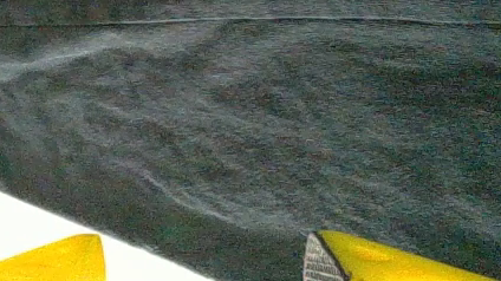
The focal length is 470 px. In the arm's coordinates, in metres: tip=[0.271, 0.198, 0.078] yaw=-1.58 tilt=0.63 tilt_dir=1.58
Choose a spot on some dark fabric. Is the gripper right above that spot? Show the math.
Dark fabric: at (91, 6)
Where the gripper would land: (333, 116)
Offset right in the image ≈ -0.100 m
Offset up in the image ≈ 0.019 m
Image right, in the arm's axes = (cos(yaw), sin(yaw)) = (cos(-1.58), sin(-1.58)) = (-0.009, -1.000)
Image up, in the arm's axes = (-sin(yaw), cos(yaw)) = (1.000, -0.009)
Move = offset right * image right + offset up * image up = -0.100 * (-0.009, -1.000) + 0.019 * (1.000, -0.009) = (0.020, 0.100) m
Target = tip + move = (0.271, 0.198) + (0.020, 0.100) = (0.291, 0.298) m
Distance to move = sqrt(0.020^2 + 0.100^2) = 0.102 m
Lined up (within 0.02 m)? 0.102 >= 0.02, so no
